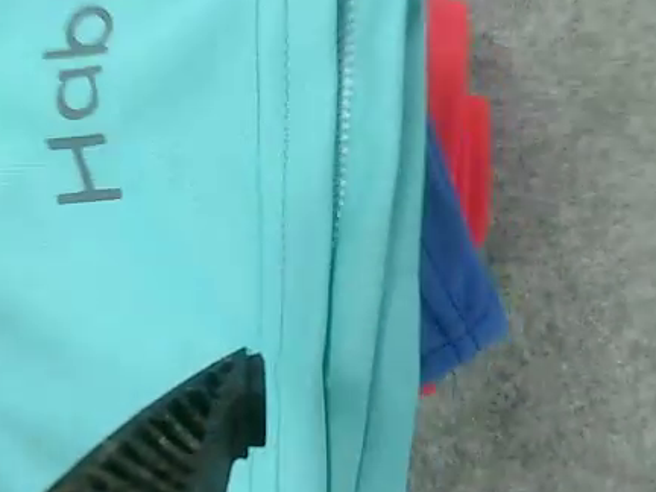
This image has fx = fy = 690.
Question: Guess how far the red shirt located at column 451, row 64 is from the lens. Use centimeters. Leave out the unit.
Answer: 22

Question: Guess how far the blue shirt located at column 454, row 290 is from the lens. Use centimeters. Leave out the unit.
Answer: 19

Question: Guess how far the surface at column 343, row 363 is from the lens. Use centimeters. Leave out the unit.
Answer: 16

Question: Guess how far the surface at column 268, row 173 is from the lens. Use centimeters. Leave out the unit.
Answer: 17

Question: Guess how far the surface at column 466, row 210 is from the lens. Use centimeters. Leave out the unit.
Answer: 22

